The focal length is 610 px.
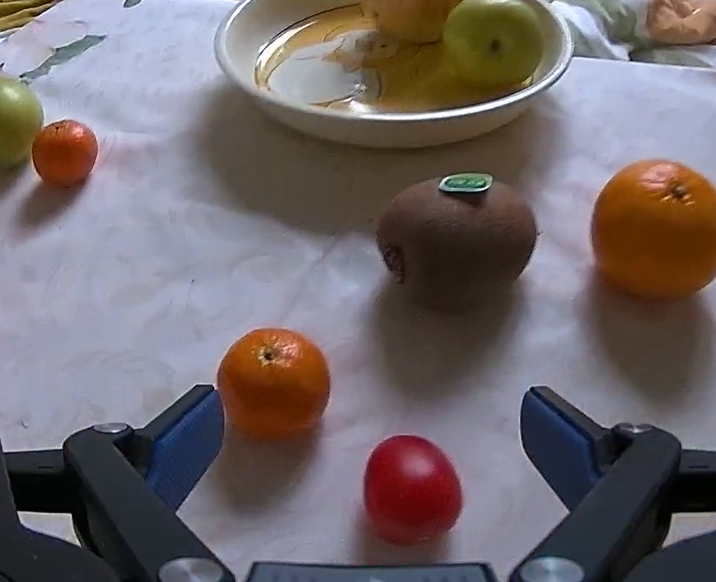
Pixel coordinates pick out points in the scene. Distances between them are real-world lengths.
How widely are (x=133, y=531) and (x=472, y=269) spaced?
0.522 ft

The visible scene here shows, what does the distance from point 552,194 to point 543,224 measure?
0.069 ft

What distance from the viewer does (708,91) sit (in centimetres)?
32.8

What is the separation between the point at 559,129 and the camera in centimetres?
29.8

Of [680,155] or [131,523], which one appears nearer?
[131,523]

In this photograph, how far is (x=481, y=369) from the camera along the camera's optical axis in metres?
0.21

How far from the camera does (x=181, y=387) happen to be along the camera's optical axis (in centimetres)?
21.3

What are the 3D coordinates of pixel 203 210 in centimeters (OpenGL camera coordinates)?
(-7.0, 3.6, -27.1)

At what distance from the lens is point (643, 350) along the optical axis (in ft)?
0.70

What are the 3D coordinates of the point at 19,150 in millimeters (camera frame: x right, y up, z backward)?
(-183, 73, -289)

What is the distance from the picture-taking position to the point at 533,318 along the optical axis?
0.23 meters

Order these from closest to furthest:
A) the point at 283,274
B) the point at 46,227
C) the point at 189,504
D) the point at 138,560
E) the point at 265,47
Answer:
the point at 138,560
the point at 189,504
the point at 283,274
the point at 46,227
the point at 265,47

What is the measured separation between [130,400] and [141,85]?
21.7cm

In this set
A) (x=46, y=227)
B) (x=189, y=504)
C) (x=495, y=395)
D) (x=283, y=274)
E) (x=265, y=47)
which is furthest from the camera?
(x=265, y=47)

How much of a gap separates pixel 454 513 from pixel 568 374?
0.07 metres

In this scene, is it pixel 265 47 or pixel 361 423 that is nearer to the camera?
pixel 361 423

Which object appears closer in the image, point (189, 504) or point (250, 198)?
point (189, 504)

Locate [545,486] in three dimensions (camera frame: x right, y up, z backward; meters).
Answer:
(0.059, -0.063, -0.183)

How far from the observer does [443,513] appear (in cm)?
16.4

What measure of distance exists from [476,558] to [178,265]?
0.539 feet

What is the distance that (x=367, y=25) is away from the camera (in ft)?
1.20

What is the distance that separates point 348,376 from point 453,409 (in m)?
0.04

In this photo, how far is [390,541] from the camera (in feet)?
0.56
